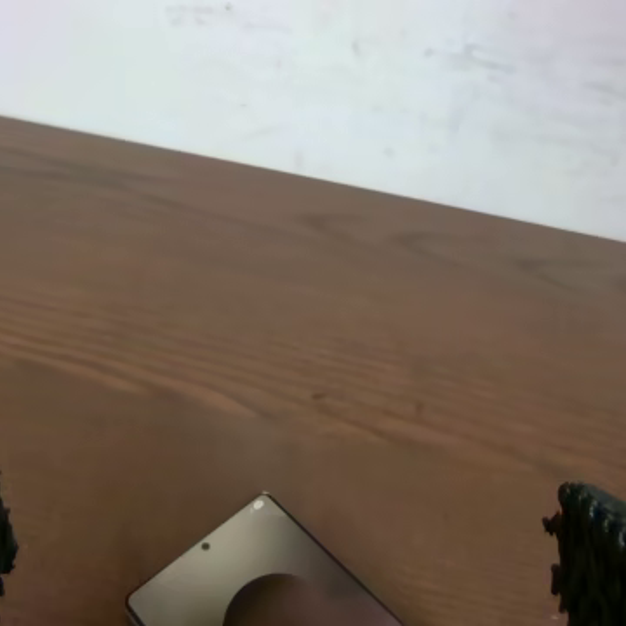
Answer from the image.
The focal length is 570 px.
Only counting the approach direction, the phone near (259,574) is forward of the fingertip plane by 0.09 meters.
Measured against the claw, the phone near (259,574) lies left.
